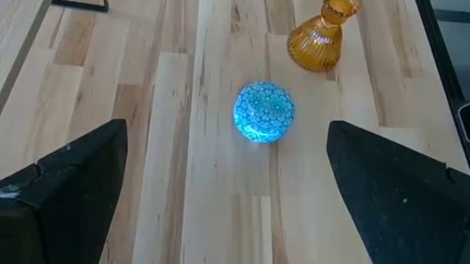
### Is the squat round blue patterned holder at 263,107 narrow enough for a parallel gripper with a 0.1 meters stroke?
yes

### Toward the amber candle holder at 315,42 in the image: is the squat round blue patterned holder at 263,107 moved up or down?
up

